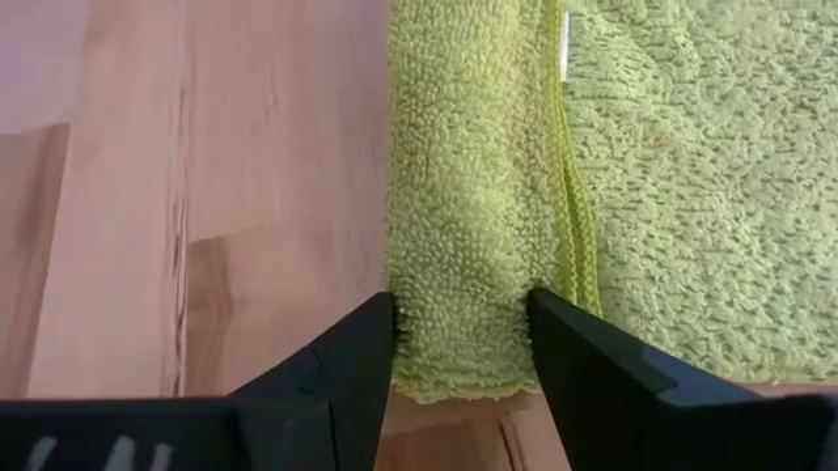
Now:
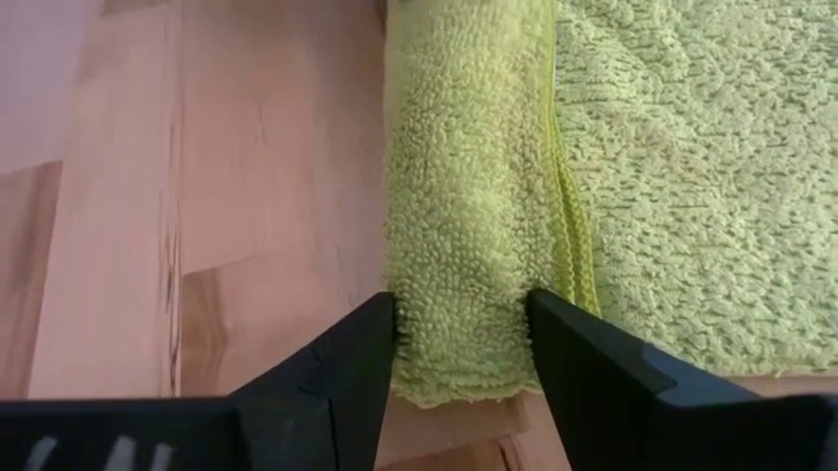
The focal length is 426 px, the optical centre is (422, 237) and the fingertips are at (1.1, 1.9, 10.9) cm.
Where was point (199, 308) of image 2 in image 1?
[206, 276]
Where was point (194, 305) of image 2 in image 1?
[201, 273]
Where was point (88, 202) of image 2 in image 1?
[94, 165]
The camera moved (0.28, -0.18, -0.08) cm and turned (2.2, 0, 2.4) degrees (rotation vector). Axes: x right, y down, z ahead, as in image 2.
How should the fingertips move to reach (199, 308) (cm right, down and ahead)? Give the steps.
In image 1: (206, 276)
Lens distortion: small
Without the rotation = (206, 276) rotated by (-2.2, 0, -2.4) degrees = (207, 302)
Shift in x = 207 − 199 = 8 px, too small to triangulate
Depth ≈ 11.8 cm
Right of the camera = (x − centre x) × depth / focal length = (199 − 422) × 11.8 / 426 = -6.2 cm
Down from the camera = (y − centre y) × depth / focal length = (308 − 237) × 11.8 / 426 = 2.0 cm
Offset = (right, down, depth) − fingertips = (-6.2, 2.0, 11.8) − (1.1, 1.9, 10.9) = (-7.3, 0.1, 0.9) cm
Between the fingers? no
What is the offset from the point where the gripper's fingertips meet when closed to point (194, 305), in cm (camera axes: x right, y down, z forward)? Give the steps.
In image 1: (201, 273)
Lens distortion: small
Without the rotation = (201, 273) rotated by (-2.2, 0, -2.4) degrees = (202, 299)
Shift in x = 202 − 194 = 8 px, too small to triangulate
Depth ≈ 11.9 cm
Right of the camera = (x − centre x) × depth / focal length = (194 − 422) × 11.9 / 426 = -6.4 cm
Down from the camera = (y − centre y) × depth / focal length = (305 − 237) × 11.9 / 426 = 1.9 cm
Offset = (right, down, depth) − fingertips = (-6.4, 1.9, 11.9) − (1.1, 1.9, 10.9) = (-7.5, 0.0, 1.0) cm
Between the fingers? no
